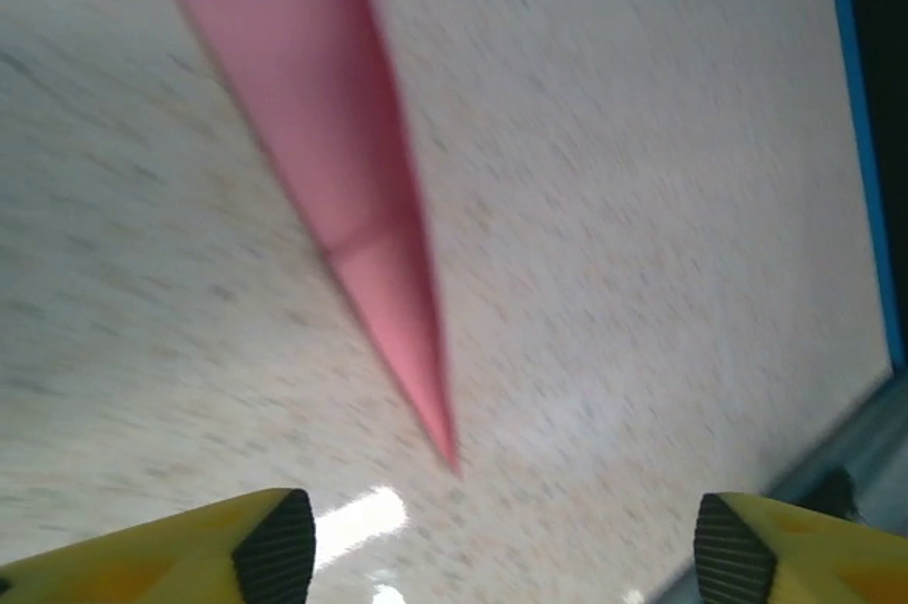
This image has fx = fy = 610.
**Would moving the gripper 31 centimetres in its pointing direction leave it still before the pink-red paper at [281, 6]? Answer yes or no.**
No

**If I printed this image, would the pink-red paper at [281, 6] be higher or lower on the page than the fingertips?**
In the image, the pink-red paper at [281, 6] appears higher than the fingertips.

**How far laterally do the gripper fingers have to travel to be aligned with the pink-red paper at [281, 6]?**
2.9 inches left, roughly.

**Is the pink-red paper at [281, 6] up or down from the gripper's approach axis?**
The gripper should go up.

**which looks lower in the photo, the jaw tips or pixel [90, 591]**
Pixel [90, 591] is lower in the photo.

